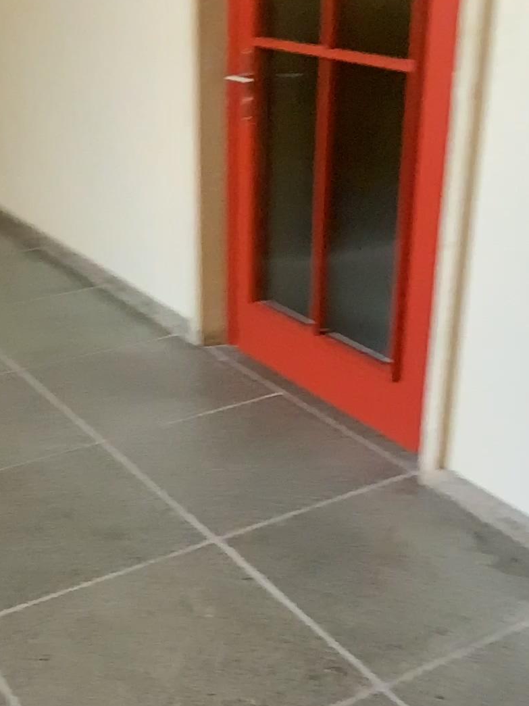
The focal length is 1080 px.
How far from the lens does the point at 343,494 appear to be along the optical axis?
3.03m

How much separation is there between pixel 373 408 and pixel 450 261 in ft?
2.14

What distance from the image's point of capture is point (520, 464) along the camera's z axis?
280 centimetres

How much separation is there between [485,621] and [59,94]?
3.09 meters

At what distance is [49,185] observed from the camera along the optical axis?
493cm

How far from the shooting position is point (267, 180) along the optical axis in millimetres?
3592

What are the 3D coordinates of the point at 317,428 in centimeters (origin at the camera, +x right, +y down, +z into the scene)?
(17, 24, 342)

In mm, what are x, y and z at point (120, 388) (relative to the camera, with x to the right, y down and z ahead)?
(-494, 122, 3688)

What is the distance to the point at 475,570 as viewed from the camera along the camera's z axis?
8.85ft

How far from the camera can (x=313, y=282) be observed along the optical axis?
346 centimetres

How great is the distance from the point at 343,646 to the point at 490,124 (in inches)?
50.4

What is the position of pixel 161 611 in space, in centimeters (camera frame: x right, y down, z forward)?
(-24, 61, 251)

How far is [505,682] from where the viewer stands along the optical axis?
2.30m

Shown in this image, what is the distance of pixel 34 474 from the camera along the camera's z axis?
3.11 m

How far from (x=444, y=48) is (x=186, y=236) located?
1.48 metres

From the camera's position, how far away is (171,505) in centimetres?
296
